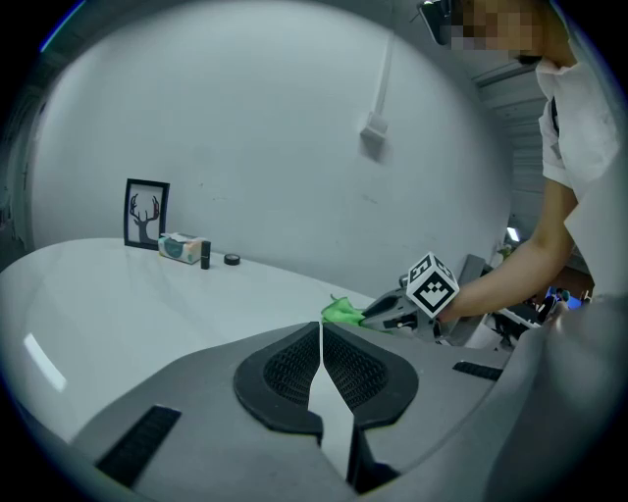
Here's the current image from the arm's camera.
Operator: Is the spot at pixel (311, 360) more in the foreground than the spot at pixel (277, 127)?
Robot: yep
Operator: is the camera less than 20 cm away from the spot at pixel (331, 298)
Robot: nope
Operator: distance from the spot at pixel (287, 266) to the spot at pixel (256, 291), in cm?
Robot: 21 cm
